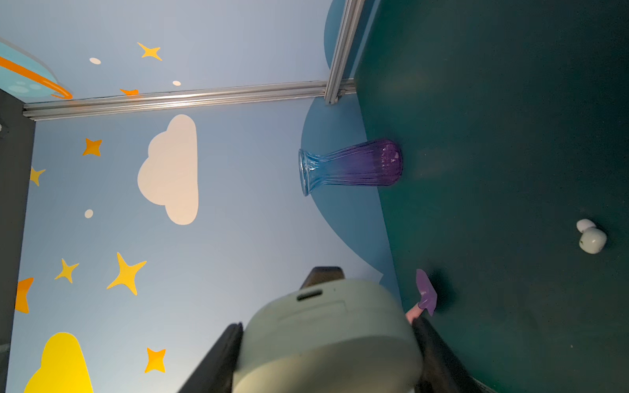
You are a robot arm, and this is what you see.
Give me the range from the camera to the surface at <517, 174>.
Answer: 12.0 inches
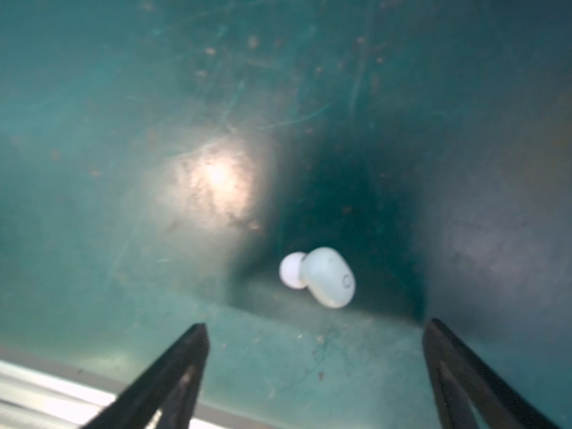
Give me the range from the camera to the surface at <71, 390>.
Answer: 6.5 inches
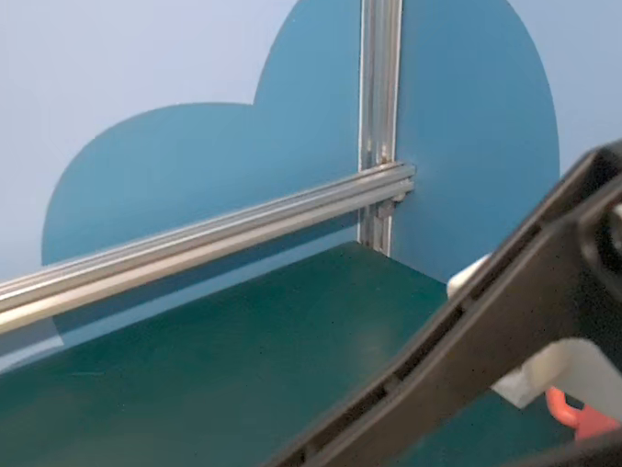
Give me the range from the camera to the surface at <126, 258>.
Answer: 23.7 inches
